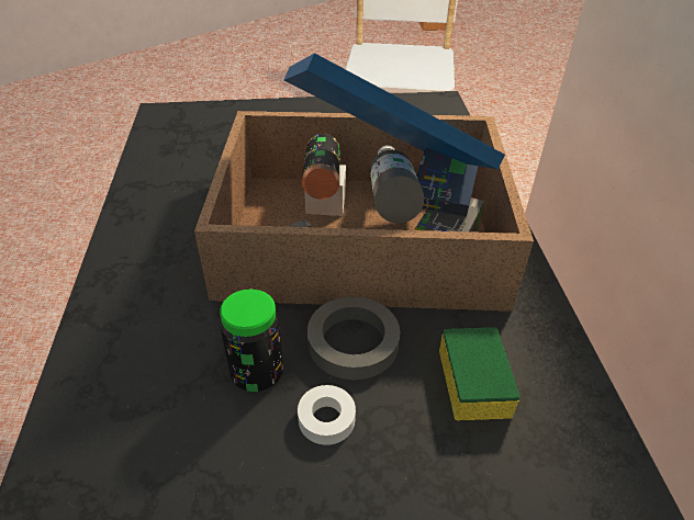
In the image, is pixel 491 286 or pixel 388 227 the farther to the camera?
pixel 388 227

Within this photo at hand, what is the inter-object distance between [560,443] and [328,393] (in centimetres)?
25.1

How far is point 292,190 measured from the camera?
0.944 metres

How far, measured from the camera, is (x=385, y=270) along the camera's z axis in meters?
0.712

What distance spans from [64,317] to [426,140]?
1.719 feet

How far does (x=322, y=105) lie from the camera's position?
3.839ft

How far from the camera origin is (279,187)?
0.951 meters

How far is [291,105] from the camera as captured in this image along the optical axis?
46.02 inches

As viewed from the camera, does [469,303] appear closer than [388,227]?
Yes

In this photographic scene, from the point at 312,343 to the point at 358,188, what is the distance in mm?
355

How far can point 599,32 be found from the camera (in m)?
1.089

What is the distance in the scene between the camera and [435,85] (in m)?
2.226

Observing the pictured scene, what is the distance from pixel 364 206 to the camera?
91.3cm

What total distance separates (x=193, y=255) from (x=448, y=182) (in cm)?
37.6

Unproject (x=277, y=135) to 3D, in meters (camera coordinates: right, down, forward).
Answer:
(-0.112, -0.200, 0.914)

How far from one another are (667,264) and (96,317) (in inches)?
33.88

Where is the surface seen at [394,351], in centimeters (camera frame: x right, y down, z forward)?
(5.6, 10.8, 67.8)

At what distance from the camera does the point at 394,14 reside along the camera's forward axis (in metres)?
2.423

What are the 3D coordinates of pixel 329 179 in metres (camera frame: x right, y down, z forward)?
(-0.024, -0.112, 0.791)

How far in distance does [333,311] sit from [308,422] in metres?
0.158
